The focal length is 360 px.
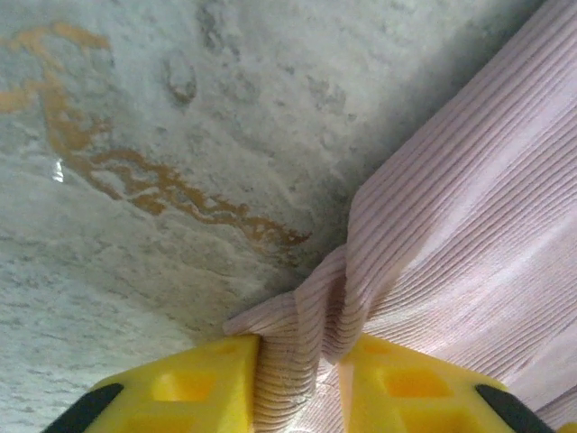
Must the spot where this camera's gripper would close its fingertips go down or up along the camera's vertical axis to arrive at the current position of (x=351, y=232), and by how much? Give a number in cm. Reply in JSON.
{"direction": "up", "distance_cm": 3.2}

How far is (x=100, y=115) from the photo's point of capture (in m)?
0.05

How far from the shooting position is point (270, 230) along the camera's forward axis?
7.2 cm

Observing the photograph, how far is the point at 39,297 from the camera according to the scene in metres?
0.07

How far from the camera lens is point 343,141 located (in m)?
0.06

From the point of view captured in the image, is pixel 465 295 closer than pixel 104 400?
No

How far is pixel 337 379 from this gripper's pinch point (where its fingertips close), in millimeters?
17

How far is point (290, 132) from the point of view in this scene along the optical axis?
61 millimetres

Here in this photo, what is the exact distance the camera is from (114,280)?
7.0 cm

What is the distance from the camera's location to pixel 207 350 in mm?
77

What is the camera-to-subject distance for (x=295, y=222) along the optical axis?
0.238 ft

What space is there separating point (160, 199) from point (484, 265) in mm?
70

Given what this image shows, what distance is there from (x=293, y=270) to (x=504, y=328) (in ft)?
0.22

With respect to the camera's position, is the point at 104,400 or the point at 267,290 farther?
the point at 267,290

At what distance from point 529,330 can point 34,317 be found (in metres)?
0.13

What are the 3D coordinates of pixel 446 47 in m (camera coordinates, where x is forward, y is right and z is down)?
(0.059, 0.026, -0.028)

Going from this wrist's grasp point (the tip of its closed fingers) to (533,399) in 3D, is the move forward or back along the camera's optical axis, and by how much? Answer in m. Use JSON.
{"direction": "forward", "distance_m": 0.059}

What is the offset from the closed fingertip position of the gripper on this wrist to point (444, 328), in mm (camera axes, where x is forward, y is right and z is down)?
(1, 39, -5)

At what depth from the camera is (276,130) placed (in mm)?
60

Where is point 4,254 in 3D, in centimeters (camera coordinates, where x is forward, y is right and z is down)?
(6.2, -5.1, 0.7)

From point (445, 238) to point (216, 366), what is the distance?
0.05 metres

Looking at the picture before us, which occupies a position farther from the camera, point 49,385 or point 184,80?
point 49,385

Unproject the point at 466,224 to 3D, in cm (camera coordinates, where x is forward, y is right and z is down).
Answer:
(7.2, 3.6, 0.1)

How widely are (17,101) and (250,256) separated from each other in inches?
1.83
